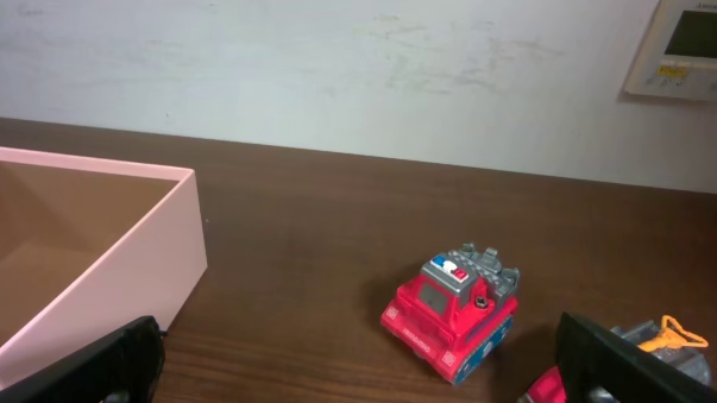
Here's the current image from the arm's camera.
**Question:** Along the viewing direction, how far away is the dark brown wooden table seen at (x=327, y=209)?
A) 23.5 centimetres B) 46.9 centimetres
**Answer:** B

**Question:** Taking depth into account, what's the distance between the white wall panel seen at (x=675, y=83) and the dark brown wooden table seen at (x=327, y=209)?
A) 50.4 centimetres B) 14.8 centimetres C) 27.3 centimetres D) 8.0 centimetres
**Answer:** A

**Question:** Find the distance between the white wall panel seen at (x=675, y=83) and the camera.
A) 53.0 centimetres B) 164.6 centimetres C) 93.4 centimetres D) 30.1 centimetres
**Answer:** A

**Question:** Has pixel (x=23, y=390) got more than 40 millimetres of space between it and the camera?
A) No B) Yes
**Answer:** B

